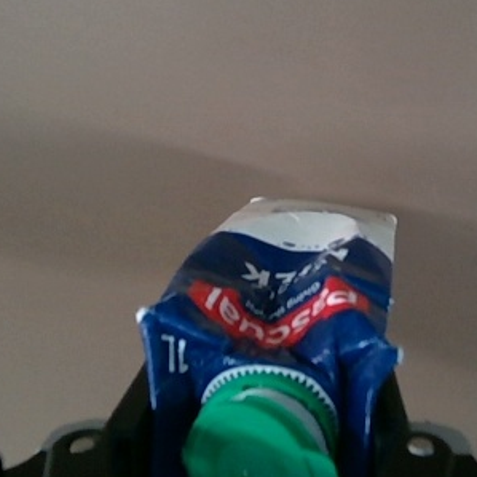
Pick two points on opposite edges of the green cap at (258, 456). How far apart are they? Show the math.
Actual size ≈ 2.9 cm
Edge pixels: (184, 459), (329, 454)
Size in pixels = sqrt((329 - 184)^2 + (459 - 454)^2) = 145 px
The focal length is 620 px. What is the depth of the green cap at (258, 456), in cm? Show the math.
Depth = focal length * actual size / size in pixels = 620 * 2.9 / 145 = 12.4 cm
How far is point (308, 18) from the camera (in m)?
0.380
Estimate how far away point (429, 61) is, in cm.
38.5
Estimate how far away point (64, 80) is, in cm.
38.9
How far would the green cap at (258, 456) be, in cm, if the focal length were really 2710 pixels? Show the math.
Depth = focal length * actual size / size in pixels = 2710 * 2.9 / 145 = 54.2 cm
